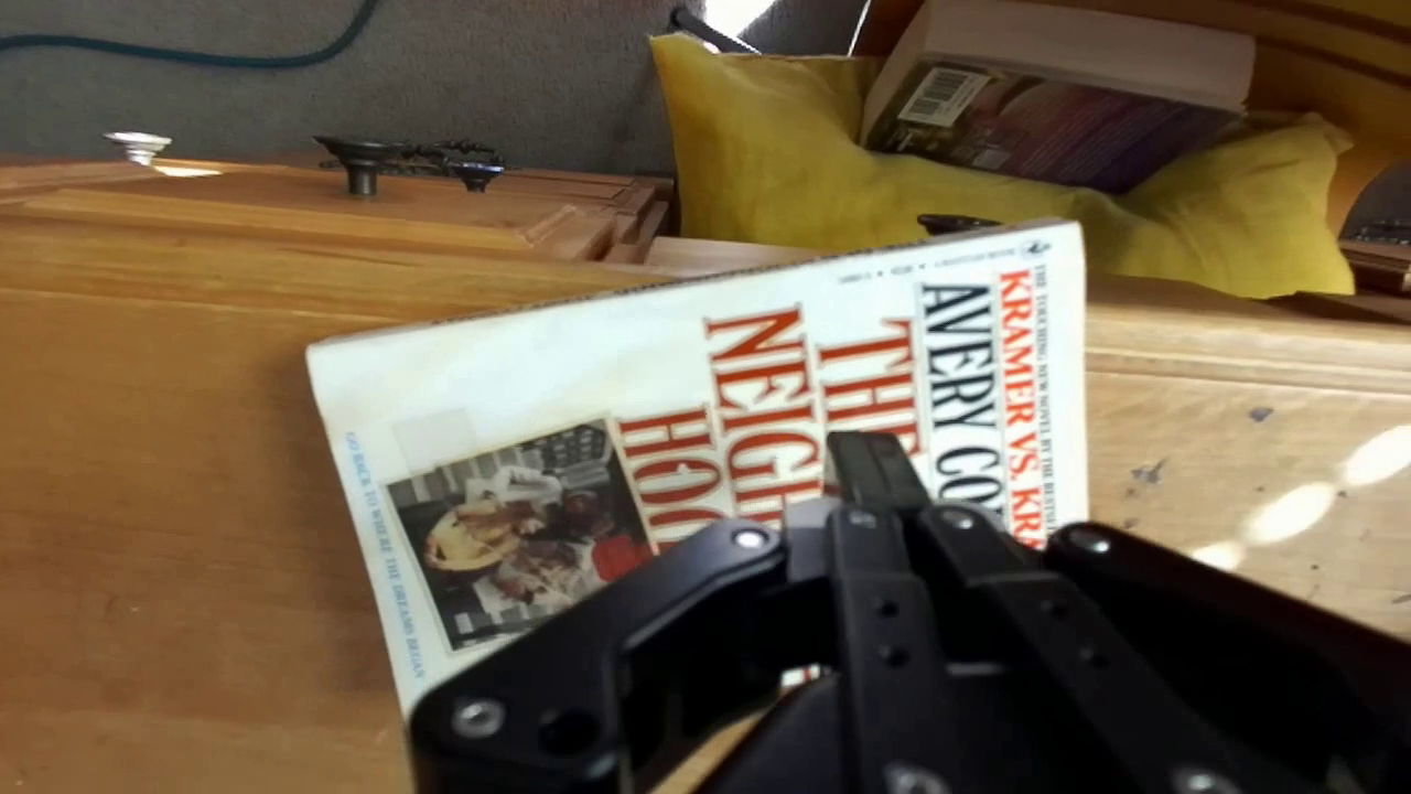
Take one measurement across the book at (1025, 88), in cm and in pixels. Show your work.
Actual size ≈ 17.7 cm
Endpoints: (883, 67), (1234, 121)
Size in pixels = √((1234 - 883)² + (121 - 67)²) = 355 px
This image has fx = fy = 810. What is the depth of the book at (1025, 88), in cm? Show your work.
Distance = focal length × actual size / size in pixels = 810 × 17.7 / 355 = 40.4 cm
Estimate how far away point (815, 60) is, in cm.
47.7
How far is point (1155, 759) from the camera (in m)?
0.072
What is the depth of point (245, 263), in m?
0.204
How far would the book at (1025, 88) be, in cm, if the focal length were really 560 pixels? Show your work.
Distance = focal length × actual size / size in pixels = 560 × 17.7 / 355 = 27.9 cm
